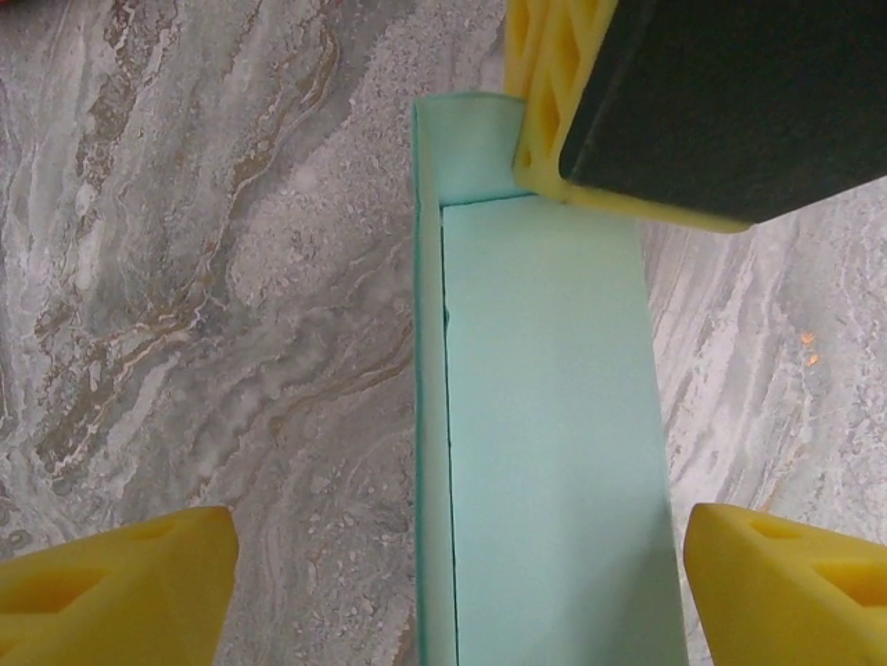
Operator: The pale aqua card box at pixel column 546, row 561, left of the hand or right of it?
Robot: right
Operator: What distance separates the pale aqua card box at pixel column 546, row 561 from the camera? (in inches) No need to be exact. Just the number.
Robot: 4
